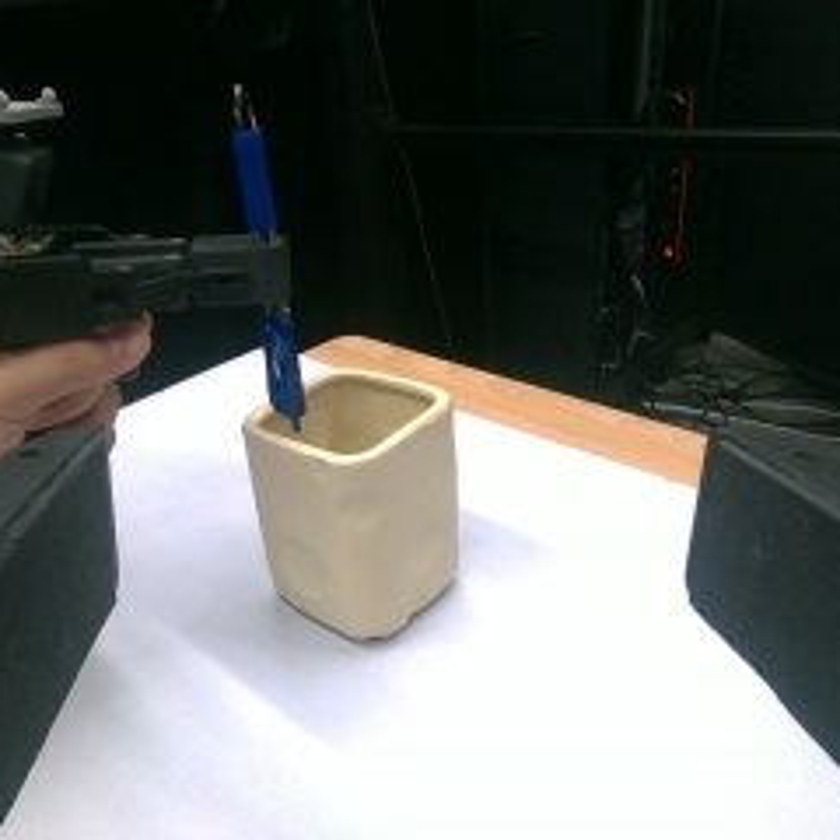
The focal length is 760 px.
how long the cup in real life
1: 13.5 cm 2: 6.7 cm 3: 9.5 cm 4: 4.7 cm

1

I'm curious how wide the cup is.
1: 42.7 cm 2: 9.5 cm 3: 15.7 cm 4: 25.9 cm

2

